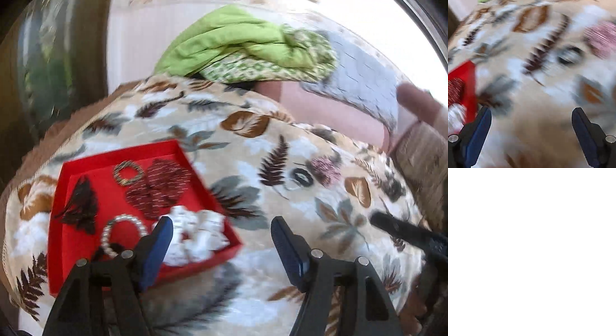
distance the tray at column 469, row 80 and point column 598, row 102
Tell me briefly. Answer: 11.3 inches or so.
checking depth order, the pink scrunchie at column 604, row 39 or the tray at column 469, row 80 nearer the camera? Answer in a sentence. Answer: The pink scrunchie is closer to the camera.
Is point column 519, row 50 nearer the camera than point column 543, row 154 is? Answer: nope
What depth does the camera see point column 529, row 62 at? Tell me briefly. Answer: Around 13.2 inches.
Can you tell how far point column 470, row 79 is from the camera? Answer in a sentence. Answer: That's 13.6 inches.
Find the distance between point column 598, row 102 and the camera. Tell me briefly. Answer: Approximately 8.4 inches.
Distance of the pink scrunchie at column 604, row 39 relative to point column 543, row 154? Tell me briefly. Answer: Roughly 9.3 inches.
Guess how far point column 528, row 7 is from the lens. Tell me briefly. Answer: Somewhere near 17.2 inches.
